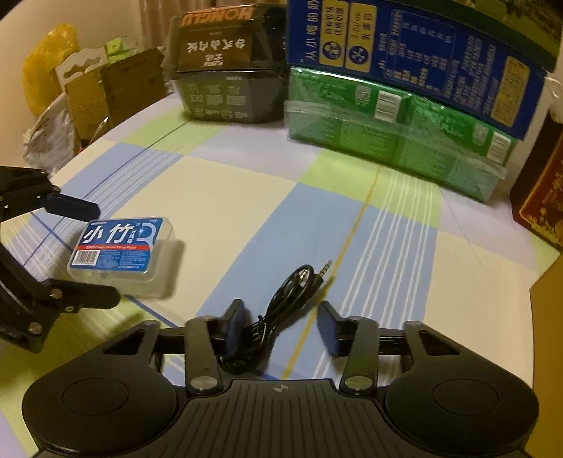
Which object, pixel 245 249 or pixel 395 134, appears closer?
pixel 245 249

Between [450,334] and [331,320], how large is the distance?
0.365 ft

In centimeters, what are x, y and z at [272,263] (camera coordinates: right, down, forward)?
(-0.5, 1.3, 19.8)

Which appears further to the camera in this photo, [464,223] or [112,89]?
[112,89]

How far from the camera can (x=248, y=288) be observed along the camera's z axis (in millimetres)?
185

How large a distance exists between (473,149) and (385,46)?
13.7cm

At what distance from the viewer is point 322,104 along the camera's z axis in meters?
0.258

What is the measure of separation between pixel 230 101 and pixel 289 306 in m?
0.288

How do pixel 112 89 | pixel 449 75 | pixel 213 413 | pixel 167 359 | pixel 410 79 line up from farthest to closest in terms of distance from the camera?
1. pixel 112 89
2. pixel 410 79
3. pixel 449 75
4. pixel 167 359
5. pixel 213 413

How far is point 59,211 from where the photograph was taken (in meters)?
0.166

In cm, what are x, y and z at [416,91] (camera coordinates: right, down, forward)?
(13.7, -15.4, 20.6)

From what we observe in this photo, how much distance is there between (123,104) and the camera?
0.817 meters

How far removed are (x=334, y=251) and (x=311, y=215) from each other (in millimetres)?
42

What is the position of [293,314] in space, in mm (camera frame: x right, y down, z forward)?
(9, 45, 172)

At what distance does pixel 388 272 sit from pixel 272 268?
8.9cm

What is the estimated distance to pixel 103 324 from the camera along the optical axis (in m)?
0.162

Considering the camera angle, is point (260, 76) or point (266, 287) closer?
point (266, 287)

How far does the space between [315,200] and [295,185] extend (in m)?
0.029

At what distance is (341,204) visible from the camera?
238mm

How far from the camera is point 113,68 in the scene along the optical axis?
0.685m

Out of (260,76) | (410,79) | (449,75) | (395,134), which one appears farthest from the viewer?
(260,76)

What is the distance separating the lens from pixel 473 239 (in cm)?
21.1

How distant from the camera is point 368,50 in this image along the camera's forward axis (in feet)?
0.652
